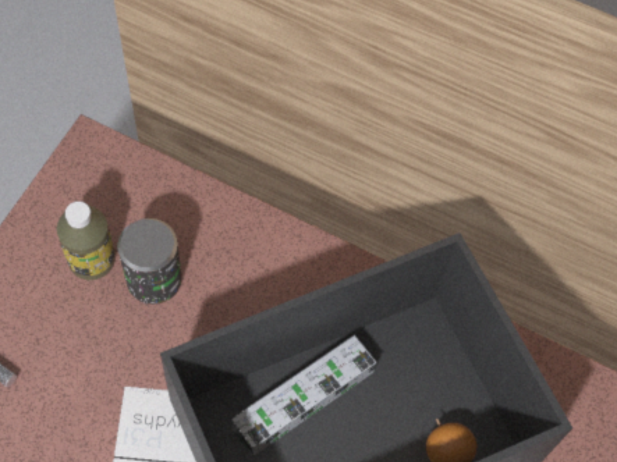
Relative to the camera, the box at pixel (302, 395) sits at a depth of 133 cm.
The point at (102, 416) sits 135 cm from the camera.
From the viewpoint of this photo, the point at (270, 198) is 178 cm away.
